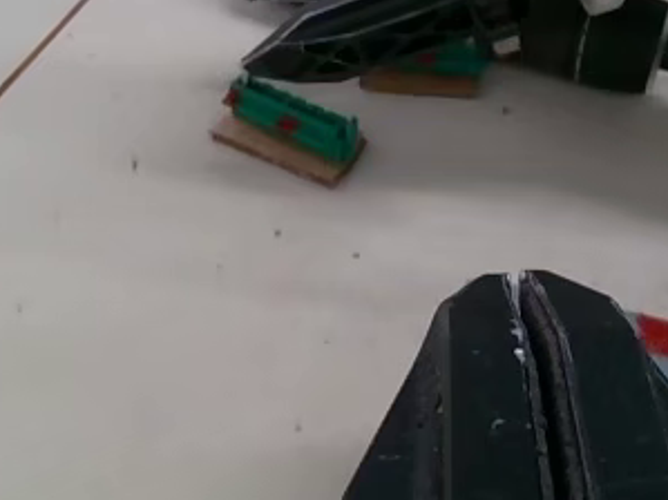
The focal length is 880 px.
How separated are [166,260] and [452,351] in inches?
8.03

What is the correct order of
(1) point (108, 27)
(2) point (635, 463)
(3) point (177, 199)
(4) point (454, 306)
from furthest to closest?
(1) point (108, 27) → (3) point (177, 199) → (4) point (454, 306) → (2) point (635, 463)

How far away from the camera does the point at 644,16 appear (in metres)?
0.304

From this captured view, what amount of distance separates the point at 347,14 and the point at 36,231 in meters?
0.116

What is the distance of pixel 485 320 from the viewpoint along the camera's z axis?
0.080 meters

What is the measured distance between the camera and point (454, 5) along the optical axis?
0.269m

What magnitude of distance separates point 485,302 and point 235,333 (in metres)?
0.175

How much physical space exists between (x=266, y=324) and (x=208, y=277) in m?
0.025

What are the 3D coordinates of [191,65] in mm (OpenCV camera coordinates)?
(-53, -69, 336)

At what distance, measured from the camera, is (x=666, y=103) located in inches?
12.95

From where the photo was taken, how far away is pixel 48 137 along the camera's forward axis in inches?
12.08

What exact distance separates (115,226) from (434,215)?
0.099 metres

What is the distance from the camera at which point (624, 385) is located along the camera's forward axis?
0.069 metres

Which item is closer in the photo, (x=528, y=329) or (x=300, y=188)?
(x=528, y=329)

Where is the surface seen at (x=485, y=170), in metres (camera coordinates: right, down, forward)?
(0.052, -0.027, 0.299)

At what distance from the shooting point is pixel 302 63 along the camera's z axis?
0.292 metres

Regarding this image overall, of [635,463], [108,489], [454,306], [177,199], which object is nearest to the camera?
[635,463]

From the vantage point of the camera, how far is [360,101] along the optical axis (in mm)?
324

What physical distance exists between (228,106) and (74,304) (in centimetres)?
8.8

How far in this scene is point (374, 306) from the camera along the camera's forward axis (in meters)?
0.259

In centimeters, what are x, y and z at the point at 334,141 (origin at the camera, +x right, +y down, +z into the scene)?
(0.0, -3.6, 29.0)

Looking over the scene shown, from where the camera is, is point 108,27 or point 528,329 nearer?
point 528,329
